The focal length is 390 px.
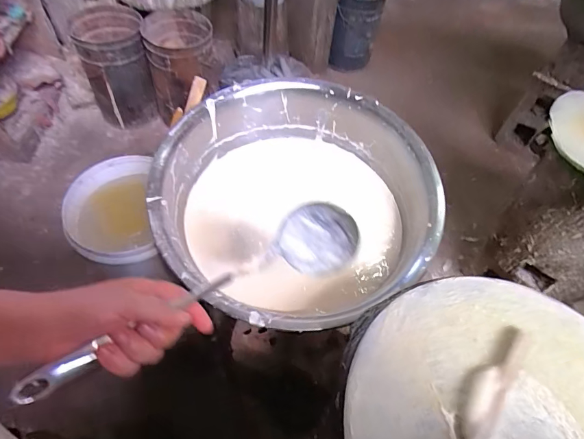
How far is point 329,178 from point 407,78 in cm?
133.9

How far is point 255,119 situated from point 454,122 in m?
1.50

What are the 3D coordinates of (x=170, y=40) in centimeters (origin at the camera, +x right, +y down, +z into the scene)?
(-53.4, -78.6, 169.8)

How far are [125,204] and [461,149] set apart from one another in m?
1.71

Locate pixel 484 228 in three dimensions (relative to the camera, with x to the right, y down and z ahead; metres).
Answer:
(0.832, 0.040, 1.675)

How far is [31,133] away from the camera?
66.83 inches

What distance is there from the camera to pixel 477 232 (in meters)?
1.69

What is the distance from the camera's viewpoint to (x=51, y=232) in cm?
148.4

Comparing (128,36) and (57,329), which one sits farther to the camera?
(128,36)

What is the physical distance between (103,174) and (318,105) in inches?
20.81

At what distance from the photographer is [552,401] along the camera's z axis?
433 mm

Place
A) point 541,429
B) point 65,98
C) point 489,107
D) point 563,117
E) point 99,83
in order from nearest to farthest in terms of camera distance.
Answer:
1. point 541,429
2. point 563,117
3. point 99,83
4. point 65,98
5. point 489,107

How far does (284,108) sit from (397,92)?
1.41m

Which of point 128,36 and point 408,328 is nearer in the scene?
point 408,328

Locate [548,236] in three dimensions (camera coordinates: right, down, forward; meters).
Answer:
(0.712, 0.047, 1.077)

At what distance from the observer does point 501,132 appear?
1922 millimetres

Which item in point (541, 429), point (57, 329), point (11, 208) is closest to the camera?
point (57, 329)

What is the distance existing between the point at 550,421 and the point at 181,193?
70.2cm

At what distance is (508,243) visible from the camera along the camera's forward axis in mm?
1229

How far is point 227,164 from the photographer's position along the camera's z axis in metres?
0.96

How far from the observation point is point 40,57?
182.1cm

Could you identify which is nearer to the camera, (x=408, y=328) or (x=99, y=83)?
(x=408, y=328)

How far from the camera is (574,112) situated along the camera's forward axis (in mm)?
934
